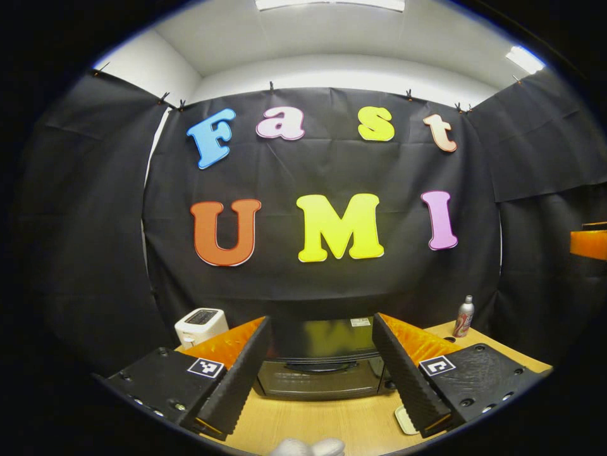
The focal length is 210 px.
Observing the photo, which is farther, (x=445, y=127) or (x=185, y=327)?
(x=445, y=127)

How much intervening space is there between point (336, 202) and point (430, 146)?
652 mm

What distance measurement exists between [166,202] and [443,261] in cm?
136.5

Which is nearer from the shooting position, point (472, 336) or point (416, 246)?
point (472, 336)

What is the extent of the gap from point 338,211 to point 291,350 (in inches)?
25.14

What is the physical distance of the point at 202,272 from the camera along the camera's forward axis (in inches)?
31.56

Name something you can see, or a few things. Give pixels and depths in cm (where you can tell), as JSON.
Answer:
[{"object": "white toaster", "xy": [201, 324], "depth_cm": 52.4}, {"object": "electric oven", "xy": [321, 361], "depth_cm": 31.2}, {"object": "can", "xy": [463, 316], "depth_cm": 47.4}, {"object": "wooden table", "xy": [327, 424]}]

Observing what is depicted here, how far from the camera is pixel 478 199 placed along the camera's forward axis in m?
0.77

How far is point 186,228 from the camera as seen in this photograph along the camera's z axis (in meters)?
0.82

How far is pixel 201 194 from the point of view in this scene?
0.86 metres

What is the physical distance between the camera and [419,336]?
0.302 ft

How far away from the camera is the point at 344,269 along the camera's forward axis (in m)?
0.80

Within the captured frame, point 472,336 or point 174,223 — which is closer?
point 472,336

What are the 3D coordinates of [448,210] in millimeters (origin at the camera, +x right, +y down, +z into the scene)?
(703, -103, 799)

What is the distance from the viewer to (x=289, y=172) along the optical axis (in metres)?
0.86

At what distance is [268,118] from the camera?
34.96 inches

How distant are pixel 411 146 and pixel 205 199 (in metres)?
1.05

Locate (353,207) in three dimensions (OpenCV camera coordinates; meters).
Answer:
(0.210, -0.100, 0.837)
